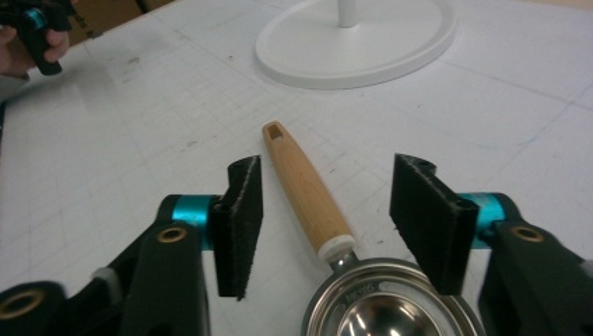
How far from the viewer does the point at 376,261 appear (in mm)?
142

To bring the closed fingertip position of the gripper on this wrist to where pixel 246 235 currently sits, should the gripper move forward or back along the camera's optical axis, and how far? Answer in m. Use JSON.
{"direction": "back", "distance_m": 0.031}

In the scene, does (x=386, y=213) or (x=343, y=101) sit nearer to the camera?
(x=386, y=213)

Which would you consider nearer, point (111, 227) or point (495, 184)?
point (495, 184)

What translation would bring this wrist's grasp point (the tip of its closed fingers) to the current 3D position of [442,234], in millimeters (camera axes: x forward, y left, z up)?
(-40, -26, -9)

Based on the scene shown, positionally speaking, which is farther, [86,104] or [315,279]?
[86,104]

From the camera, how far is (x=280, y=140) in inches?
8.34

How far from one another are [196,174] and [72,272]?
100 millimetres

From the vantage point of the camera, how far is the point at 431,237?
78 millimetres

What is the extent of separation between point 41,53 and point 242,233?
1.386 ft

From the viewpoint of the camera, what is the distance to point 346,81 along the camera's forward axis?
0.843 ft

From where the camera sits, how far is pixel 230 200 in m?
0.08

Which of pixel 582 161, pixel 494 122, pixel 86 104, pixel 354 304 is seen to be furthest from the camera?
pixel 86 104

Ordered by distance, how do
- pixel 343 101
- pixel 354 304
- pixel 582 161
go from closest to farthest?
pixel 354 304
pixel 582 161
pixel 343 101

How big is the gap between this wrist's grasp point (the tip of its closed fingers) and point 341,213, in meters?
0.06

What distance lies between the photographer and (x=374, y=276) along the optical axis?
141mm

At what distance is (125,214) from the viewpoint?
0.22 metres

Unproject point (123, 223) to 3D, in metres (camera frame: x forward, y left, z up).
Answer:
(0.215, 0.122, -0.040)

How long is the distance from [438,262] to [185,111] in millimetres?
274

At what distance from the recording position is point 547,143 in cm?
18.0

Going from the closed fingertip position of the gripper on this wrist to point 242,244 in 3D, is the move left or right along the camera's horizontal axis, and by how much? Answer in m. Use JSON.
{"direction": "left", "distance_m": 0.022}

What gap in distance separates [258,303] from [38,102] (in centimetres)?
42.0

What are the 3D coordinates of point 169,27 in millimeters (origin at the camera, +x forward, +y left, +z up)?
(477, 199, 221)

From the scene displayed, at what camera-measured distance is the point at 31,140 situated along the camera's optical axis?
325 mm

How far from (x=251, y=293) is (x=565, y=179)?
0.585ft

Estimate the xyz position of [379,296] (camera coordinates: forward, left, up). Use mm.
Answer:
(138, -38, -58)

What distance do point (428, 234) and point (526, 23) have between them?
0.974ft
